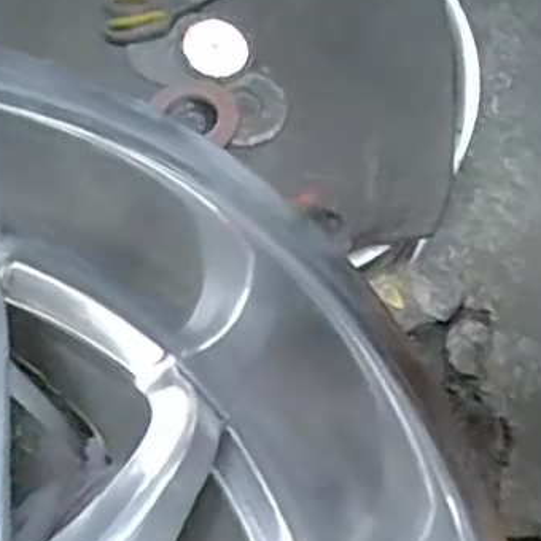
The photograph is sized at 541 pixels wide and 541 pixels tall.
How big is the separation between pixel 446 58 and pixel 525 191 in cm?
44.4

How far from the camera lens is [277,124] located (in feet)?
2.955

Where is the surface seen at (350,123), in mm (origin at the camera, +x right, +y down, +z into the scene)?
(78, -143, 900)

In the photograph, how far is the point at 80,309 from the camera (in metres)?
0.414

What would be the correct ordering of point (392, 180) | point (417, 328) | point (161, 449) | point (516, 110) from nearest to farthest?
point (161, 449) < point (417, 328) < point (392, 180) < point (516, 110)

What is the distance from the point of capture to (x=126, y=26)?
925 mm

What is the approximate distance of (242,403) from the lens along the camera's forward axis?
433mm

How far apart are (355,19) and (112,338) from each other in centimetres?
59.5

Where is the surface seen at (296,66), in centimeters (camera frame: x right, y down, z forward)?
(2.6, -20.4, 92.0)

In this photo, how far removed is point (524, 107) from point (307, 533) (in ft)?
3.385

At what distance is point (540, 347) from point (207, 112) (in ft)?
1.922

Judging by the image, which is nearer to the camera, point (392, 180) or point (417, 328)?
point (417, 328)

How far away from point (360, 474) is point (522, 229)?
92.3 cm

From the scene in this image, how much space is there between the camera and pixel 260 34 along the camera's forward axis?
936 mm

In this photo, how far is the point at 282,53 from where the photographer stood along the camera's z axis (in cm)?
92.8

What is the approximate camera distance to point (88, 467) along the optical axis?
0.937 m

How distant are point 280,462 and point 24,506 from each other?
0.559 metres

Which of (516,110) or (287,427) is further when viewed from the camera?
(516,110)

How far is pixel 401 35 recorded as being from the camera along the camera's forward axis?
3.019ft

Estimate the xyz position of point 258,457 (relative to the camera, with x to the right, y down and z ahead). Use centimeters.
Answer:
(-0.6, 9.0, 44.3)

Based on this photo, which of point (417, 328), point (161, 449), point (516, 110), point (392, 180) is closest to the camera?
point (161, 449)

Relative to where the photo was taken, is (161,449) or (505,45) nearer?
(161,449)

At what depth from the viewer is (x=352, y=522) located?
0.436 metres
